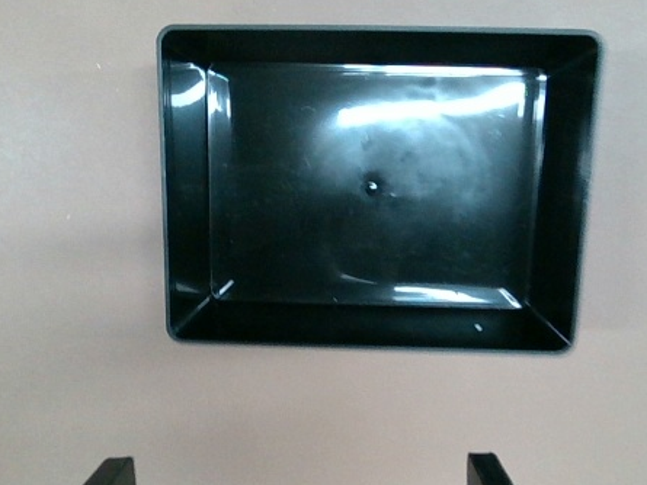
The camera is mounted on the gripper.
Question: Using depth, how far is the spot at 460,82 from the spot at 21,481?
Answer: ~594 mm

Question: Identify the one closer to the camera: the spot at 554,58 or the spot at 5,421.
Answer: The spot at 554,58

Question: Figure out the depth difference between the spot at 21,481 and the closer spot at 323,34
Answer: ~177 mm

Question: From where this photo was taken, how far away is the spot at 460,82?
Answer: ~497 mm

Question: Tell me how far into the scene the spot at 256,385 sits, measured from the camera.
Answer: ~553 mm

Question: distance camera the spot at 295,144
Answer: ~517 mm

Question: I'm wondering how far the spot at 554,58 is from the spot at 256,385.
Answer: ~397 mm

